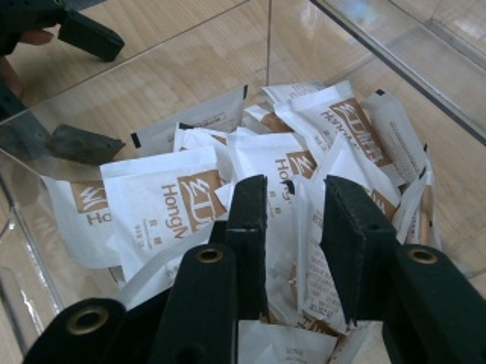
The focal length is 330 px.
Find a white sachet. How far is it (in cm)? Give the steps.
Position in the image: (161, 185)
Edges: (113, 222), (217, 201)
Span in pixels = sqrt((217 - 113)**2 + (222 - 201)**2) = 106 px
True span ~ 4.3 cm
Distance from the camera = focal length * true span / span in pixels = 330 * 4.3 / 106 = 13.4 cm
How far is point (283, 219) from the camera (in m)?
0.141
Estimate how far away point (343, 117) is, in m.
0.174
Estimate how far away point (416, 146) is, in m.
0.147
